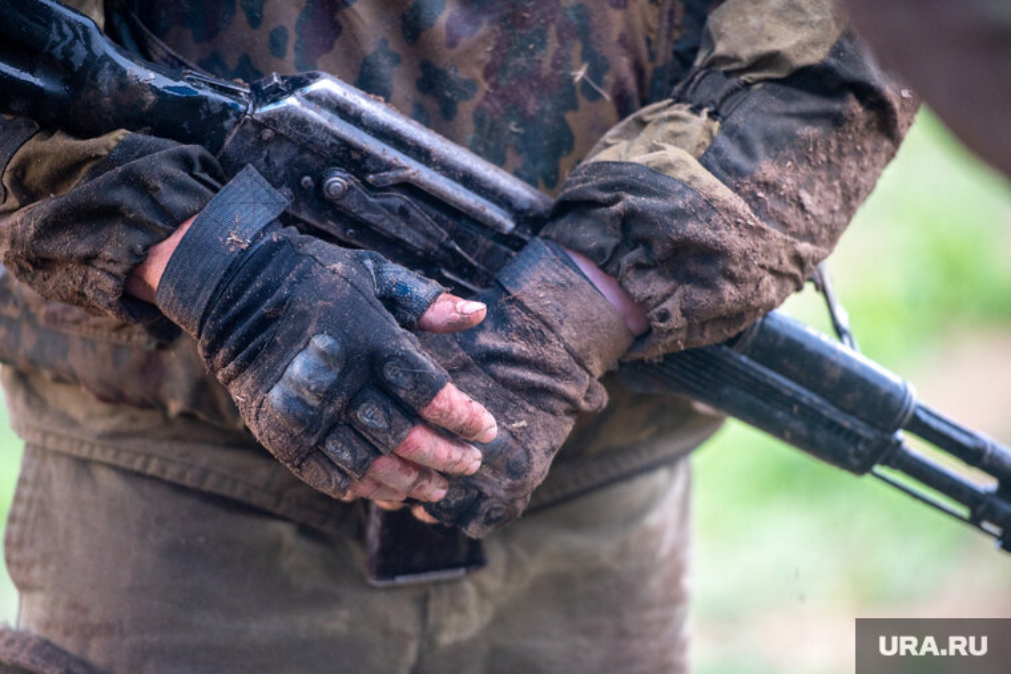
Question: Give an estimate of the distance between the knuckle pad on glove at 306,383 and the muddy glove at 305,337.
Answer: 2.1 cm

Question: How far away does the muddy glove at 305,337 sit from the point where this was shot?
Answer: 69.2 cm

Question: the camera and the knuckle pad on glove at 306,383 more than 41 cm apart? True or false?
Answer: true

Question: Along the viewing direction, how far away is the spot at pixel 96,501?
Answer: 84.3 cm

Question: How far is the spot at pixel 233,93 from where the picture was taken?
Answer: 75.4 cm

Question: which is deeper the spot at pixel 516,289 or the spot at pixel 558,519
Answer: the spot at pixel 558,519

